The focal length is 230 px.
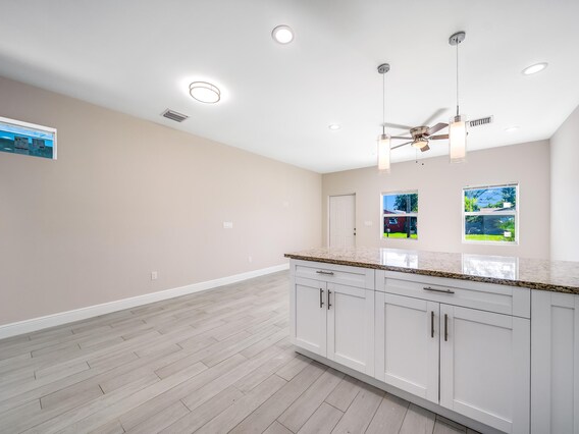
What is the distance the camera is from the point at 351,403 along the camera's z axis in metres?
1.54

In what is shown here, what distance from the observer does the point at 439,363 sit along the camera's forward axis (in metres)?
1.34

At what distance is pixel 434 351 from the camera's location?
4.45 ft

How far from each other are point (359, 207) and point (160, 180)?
4.69 meters

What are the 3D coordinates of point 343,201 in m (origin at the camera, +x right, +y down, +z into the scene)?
(1.61, -0.47, 6.60)

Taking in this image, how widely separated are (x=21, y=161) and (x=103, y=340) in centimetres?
214

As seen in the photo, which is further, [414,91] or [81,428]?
[414,91]

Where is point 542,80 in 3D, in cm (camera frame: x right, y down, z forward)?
(268, -144, 224)

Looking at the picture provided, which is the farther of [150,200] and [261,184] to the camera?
[261,184]

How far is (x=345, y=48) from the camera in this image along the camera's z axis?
6.33 feet

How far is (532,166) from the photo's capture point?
12.9 ft

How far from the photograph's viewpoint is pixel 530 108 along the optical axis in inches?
109

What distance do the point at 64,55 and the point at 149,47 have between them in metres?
0.86

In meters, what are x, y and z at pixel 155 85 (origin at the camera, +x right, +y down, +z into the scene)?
(-1.46, -1.46, 2.59)

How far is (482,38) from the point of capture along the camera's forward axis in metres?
1.74

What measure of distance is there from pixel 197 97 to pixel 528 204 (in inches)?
229

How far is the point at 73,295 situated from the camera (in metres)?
2.96

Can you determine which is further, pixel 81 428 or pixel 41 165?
pixel 41 165

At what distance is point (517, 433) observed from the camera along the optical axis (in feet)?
3.71

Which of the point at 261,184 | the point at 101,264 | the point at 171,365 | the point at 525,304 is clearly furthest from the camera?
the point at 261,184

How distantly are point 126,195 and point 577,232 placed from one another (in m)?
6.06

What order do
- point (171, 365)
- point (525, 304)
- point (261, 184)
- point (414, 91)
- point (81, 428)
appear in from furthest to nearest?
1. point (261, 184)
2. point (414, 91)
3. point (171, 365)
4. point (81, 428)
5. point (525, 304)

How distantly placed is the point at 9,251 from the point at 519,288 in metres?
4.41
